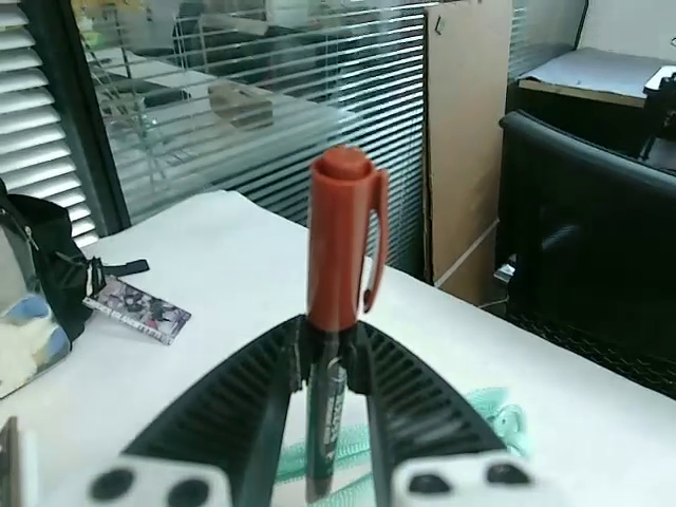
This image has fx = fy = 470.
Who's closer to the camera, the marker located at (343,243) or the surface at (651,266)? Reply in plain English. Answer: Depth-wise, of the marker located at (343,243) and the surface at (651,266), the nearer is the marker located at (343,243).
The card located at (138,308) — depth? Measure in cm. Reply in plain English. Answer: The range from the camera to the card located at (138,308) is 50.9 centimetres.
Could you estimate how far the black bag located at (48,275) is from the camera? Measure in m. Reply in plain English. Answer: Looking through the camera, the black bag located at (48,275) is about 0.443 metres away.
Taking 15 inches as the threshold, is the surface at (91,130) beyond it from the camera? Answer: Yes.
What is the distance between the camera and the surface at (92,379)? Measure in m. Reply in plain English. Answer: The distance from the camera to the surface at (92,379) is 0.465 metres.
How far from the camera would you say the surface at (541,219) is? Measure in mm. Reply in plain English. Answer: In this image, the depth of the surface at (541,219) is roughly 575 millimetres.
